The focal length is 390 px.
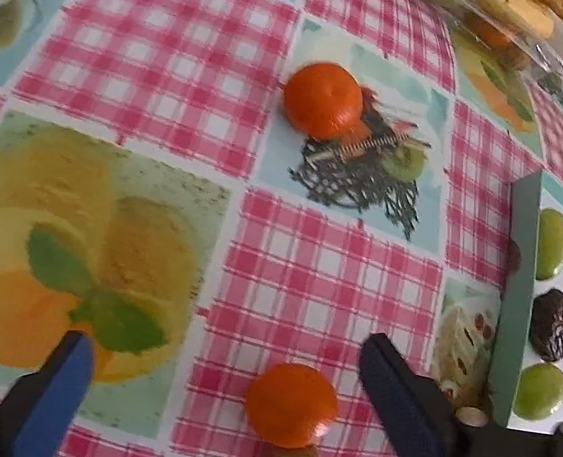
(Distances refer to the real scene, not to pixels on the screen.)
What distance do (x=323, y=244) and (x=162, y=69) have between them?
11.7cm

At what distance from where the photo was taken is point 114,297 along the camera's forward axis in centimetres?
14.4

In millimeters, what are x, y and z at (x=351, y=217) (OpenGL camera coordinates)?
(35, 5, -196)

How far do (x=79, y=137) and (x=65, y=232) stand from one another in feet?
0.142

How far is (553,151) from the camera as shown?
0.985 ft

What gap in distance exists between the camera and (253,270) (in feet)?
0.557

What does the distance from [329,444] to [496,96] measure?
285 mm

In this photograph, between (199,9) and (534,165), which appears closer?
(199,9)

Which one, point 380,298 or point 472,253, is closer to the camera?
point 380,298

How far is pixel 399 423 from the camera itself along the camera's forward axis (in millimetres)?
91

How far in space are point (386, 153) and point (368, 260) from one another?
6.5cm

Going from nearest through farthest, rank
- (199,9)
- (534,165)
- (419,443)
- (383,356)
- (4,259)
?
(419,443) < (383,356) < (4,259) < (199,9) < (534,165)

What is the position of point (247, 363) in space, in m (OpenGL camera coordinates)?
(-0.013, -0.057, -0.159)

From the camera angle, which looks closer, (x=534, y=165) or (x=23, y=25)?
(x=23, y=25)

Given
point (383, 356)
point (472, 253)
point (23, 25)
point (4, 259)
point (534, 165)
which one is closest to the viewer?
point (383, 356)

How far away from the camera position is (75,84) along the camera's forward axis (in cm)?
15.7

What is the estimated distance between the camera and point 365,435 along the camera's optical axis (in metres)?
0.173

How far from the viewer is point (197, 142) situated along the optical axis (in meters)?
0.174

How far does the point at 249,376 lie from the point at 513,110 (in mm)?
299

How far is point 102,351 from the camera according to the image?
0.450ft

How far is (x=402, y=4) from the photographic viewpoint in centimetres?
26.4

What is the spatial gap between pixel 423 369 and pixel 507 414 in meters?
0.061

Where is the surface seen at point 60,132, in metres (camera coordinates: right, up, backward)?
(-0.096, 0.043, -0.149)
